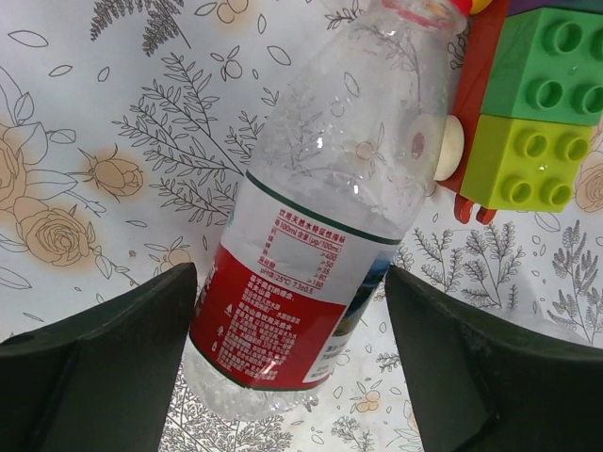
Q: How far into the scene is the spot at pixel 134,24, counting from the camera?
A: 11.3 inches
B: 2.5 inches
C: 1.2 inches
D: 5.3 inches
A: D
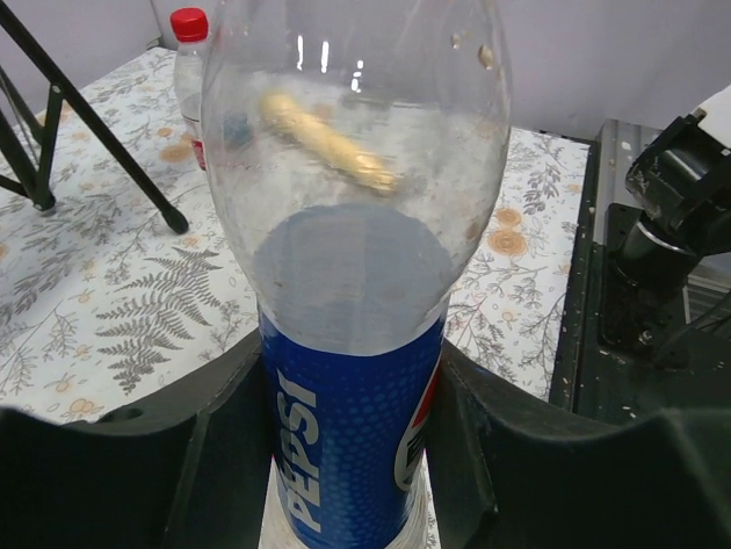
Q: How far into the scene is the spot at pixel 250,385, counting from the camera?
A: 2.2 inches
B: 6.9 inches
C: 12.1 inches
D: 3.9 inches
A: D
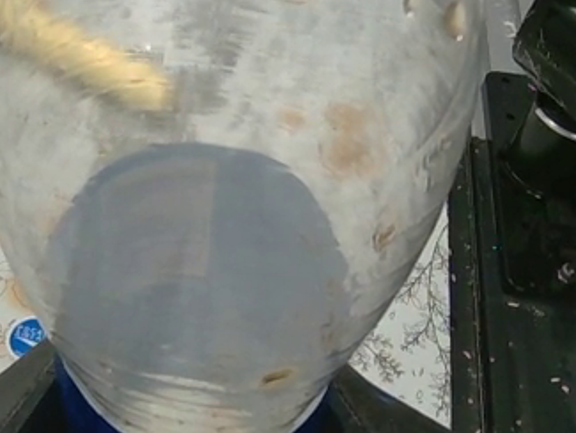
Q: How far into the scene is the spot at pixel 534,146, counting from the camera?
A: 18.0 inches
B: 9.6 inches
A: A
